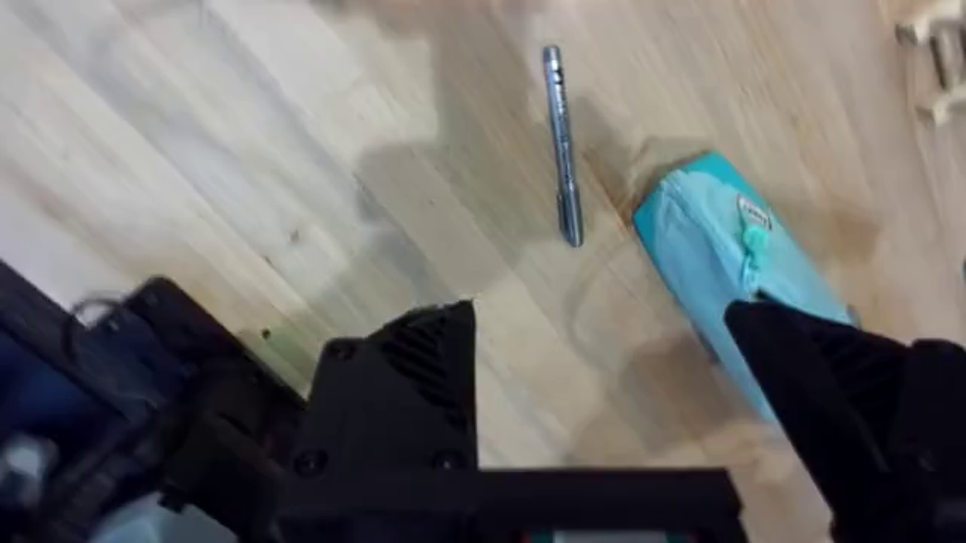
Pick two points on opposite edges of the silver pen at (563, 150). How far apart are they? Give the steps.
Real span ≈ 14.2 cm
Endpoints: (553, 45), (573, 246)
Span in pixels = √((573 - 553)² + (246 - 45)²) = 202 px
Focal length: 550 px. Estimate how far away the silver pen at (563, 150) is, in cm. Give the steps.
Depth = focal length · real span / span in pixels = 550 · 14.2 / 202 = 38.7 cm
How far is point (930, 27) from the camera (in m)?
0.382
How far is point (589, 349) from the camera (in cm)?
46.7
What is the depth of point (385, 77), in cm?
35.8
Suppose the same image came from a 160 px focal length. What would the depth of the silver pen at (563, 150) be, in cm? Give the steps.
Depth = focal length · real span / span in pixels = 160 · 14.2 / 202 = 11.2 cm
